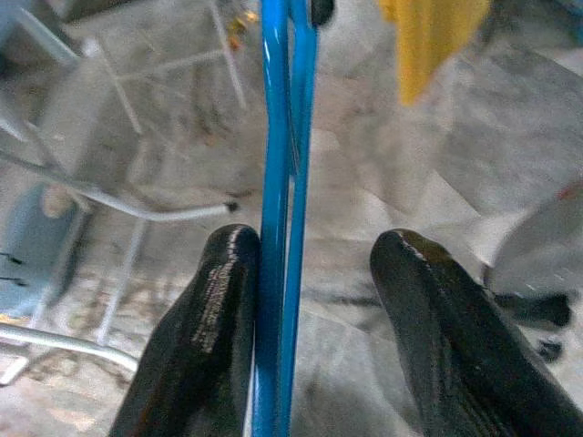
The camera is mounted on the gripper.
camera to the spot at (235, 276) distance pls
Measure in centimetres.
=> approximately 7cm
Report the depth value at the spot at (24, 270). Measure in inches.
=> approximately 32in
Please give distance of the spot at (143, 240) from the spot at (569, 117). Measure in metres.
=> approximately 1.11m
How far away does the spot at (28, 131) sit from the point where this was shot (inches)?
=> approximately 28in
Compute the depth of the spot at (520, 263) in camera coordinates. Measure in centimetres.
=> approximately 37cm
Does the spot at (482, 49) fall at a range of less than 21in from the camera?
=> no
